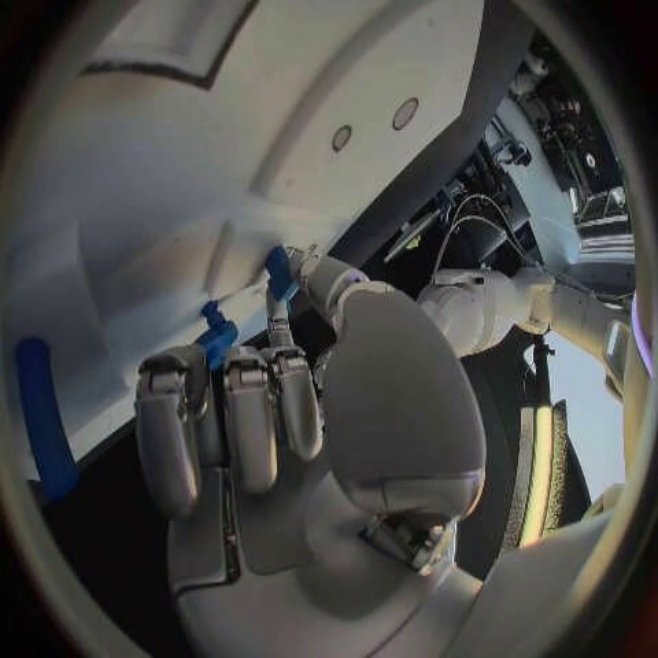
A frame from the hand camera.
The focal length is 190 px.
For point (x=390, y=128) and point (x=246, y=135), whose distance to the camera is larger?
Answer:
point (x=390, y=128)
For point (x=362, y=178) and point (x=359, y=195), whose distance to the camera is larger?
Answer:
point (x=359, y=195)
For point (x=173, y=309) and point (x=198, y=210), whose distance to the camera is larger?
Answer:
point (x=173, y=309)
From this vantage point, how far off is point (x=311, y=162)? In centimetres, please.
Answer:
7.9
